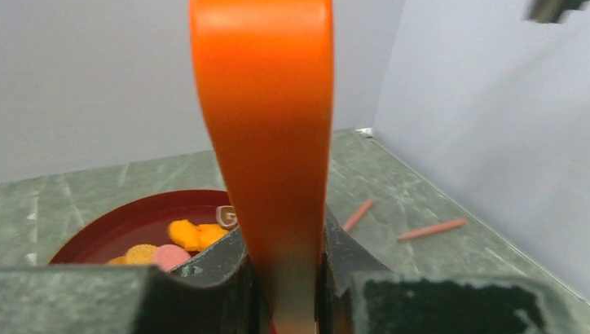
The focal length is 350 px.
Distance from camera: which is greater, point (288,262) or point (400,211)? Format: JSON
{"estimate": "point (400,211)"}
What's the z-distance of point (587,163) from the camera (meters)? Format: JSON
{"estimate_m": 0.467}
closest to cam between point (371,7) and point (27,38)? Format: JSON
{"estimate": "point (27,38)"}
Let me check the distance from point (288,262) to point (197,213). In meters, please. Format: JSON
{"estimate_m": 0.442}
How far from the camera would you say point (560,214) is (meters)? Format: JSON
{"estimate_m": 0.508}
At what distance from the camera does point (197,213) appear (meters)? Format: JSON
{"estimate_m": 0.502}
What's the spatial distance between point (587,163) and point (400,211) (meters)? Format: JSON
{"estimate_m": 0.270}
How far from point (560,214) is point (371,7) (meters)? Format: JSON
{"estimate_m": 0.485}
